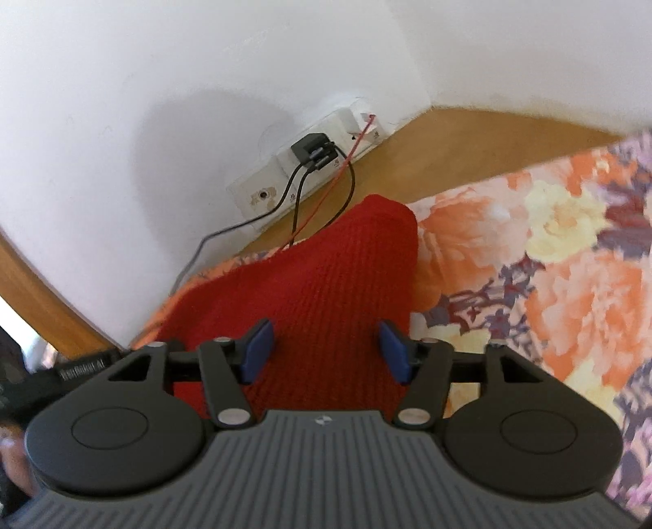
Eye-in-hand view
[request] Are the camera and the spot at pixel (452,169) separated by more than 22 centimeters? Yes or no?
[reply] yes
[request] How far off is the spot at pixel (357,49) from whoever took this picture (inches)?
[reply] About 17.0 inches from the camera.
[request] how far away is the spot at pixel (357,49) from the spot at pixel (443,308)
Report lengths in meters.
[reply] Approximately 0.447 meters.
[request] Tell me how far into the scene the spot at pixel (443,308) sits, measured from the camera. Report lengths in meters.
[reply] Somewhere near 0.223 meters.
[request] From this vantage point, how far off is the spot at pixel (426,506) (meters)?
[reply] 0.032 meters.
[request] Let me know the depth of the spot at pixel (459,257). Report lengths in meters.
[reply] I'd say 0.248 meters.
